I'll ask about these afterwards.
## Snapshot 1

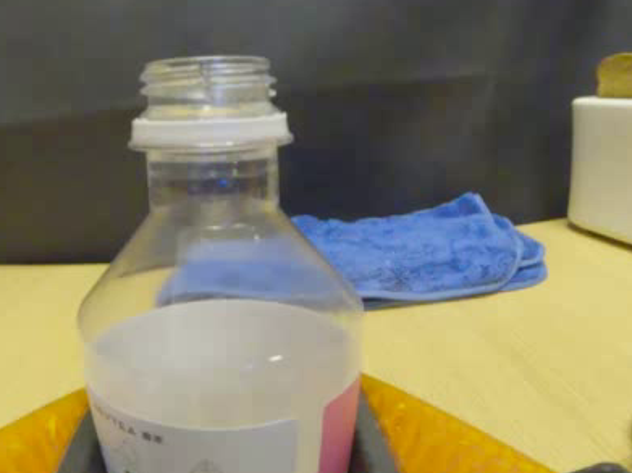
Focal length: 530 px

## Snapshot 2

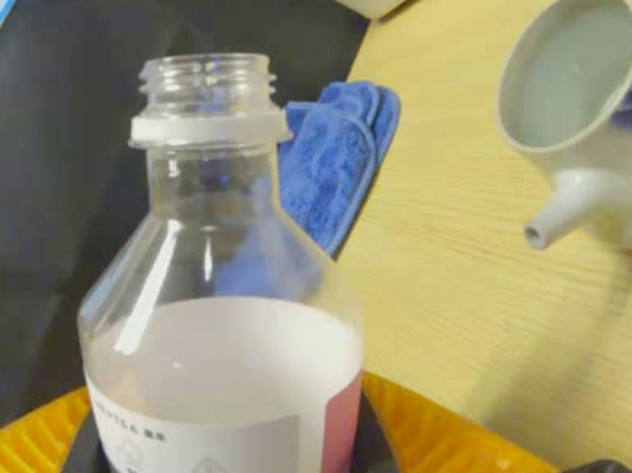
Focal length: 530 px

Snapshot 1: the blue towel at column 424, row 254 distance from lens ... 16.9 inches.
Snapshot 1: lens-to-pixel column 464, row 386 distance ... 11.0 inches.
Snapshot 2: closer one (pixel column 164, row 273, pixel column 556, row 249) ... Pixel column 164, row 273.
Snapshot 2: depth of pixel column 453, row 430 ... 4.0 inches.
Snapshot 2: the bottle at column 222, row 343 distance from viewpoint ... 3.1 inches.
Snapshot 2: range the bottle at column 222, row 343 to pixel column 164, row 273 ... 0.6 inches.
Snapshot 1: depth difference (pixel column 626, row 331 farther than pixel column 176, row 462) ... 8.6 inches.
